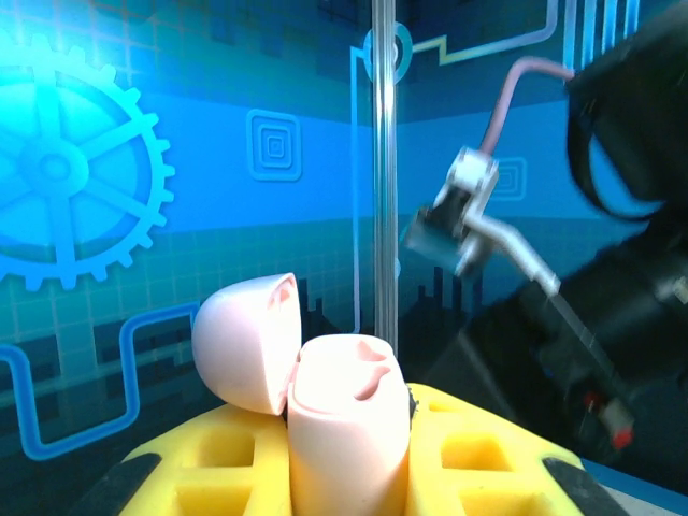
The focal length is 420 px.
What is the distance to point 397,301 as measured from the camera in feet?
3.091

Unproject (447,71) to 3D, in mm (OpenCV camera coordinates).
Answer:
(199, -356, 798)

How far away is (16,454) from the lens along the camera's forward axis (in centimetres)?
47.9

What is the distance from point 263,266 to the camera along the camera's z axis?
71.9 cm

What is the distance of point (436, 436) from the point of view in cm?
6.7

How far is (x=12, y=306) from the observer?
0.468 m

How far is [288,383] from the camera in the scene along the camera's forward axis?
0.074m

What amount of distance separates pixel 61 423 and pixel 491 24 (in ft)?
2.934

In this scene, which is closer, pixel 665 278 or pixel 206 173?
pixel 665 278

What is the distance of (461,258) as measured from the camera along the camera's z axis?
0.200m

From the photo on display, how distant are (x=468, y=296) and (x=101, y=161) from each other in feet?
2.168

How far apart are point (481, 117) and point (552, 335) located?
0.697 metres

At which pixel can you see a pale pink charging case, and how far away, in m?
(347, 431), 0.060 m

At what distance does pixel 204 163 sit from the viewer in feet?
2.056

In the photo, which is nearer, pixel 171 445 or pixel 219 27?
pixel 171 445

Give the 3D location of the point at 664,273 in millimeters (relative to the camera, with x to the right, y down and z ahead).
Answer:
(124, 6, 160)

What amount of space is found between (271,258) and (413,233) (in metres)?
0.546

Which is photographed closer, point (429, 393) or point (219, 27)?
point (429, 393)
